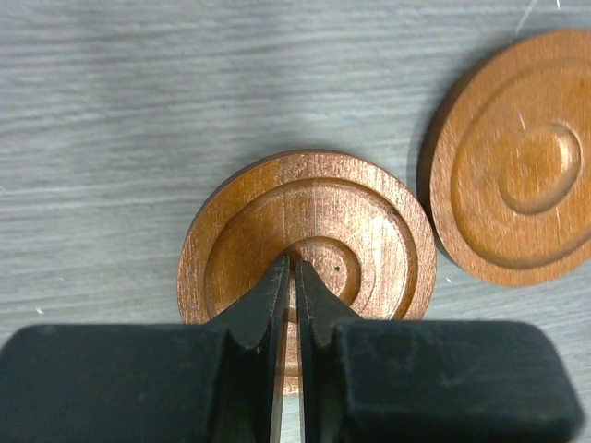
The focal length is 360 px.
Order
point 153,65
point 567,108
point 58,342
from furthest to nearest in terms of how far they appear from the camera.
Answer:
point 567,108 → point 153,65 → point 58,342

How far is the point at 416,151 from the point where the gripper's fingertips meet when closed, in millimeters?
71

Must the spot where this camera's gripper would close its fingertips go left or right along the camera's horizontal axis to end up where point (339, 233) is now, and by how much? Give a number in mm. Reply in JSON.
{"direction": "right", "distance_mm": 22}

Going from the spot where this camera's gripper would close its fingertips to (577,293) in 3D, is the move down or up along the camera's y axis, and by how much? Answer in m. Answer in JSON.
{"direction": "down", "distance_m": 0.020}

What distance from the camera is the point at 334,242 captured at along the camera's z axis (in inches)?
6.49

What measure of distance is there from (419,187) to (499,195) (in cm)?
3.5

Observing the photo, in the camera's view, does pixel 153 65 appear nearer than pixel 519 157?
Yes

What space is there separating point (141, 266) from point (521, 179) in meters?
0.165

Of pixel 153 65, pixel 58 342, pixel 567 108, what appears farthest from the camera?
pixel 567 108

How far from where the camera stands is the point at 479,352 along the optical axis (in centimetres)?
3.3

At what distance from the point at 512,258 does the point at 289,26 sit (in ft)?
0.460

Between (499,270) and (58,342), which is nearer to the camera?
(58,342)

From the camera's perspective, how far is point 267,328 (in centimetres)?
7.8

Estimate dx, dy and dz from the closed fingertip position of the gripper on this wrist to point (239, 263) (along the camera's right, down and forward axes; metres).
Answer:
(-0.022, 0.001, 0.009)

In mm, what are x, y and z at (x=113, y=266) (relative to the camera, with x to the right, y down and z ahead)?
(-72, 17, 142)

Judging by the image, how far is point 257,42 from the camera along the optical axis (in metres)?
0.128

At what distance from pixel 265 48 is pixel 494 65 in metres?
0.086

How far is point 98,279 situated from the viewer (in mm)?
142

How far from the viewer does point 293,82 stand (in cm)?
13.4

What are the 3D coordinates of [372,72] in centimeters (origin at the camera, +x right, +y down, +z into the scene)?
(2.9, -5.8, 13.8)

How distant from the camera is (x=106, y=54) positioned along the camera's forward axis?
120mm

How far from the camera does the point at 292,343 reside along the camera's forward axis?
0.157 metres

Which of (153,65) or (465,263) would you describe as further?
(465,263)

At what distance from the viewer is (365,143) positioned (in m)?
0.146

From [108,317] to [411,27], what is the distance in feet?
0.544

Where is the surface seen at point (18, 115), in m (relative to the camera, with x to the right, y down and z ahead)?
(-0.094, -0.036, 0.121)

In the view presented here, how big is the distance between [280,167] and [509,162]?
9.9 cm
